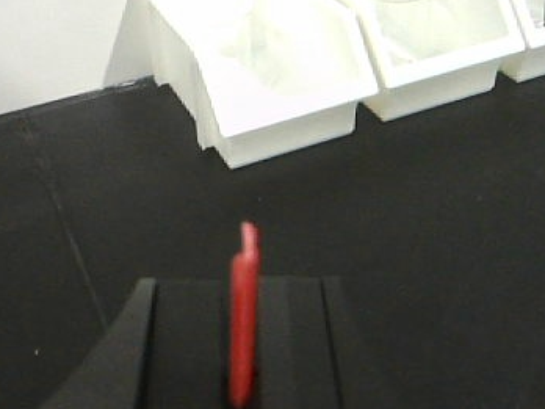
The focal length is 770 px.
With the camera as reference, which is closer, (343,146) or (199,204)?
(199,204)

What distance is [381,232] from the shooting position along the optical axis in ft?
2.031

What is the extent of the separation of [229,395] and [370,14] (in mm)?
630

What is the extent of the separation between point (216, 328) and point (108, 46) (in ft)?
2.406

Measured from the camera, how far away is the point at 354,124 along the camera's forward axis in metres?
0.738

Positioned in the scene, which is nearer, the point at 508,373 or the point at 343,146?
the point at 508,373

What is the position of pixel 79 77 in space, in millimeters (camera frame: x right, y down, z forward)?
(-205, -134, 801)

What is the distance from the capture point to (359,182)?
671mm

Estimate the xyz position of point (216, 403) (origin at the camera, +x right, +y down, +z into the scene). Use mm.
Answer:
(-7, 23, 93)

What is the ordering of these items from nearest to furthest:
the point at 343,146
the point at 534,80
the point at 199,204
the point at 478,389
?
the point at 478,389 < the point at 199,204 < the point at 343,146 < the point at 534,80

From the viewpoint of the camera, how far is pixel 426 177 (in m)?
0.672

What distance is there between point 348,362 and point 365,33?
619 mm

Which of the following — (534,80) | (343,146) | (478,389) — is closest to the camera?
(478,389)

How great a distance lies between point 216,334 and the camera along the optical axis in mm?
104

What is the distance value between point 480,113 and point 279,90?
0.197 m

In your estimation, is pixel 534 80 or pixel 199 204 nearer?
pixel 199 204

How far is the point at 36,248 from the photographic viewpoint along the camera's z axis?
62.0 centimetres

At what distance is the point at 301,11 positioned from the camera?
2.422ft

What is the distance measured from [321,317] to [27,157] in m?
0.659

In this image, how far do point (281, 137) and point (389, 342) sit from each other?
228 mm

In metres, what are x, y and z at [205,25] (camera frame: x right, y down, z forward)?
(-0.068, -0.183, 0.777)

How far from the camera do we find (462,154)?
69.8cm

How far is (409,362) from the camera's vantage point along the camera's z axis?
0.521 metres
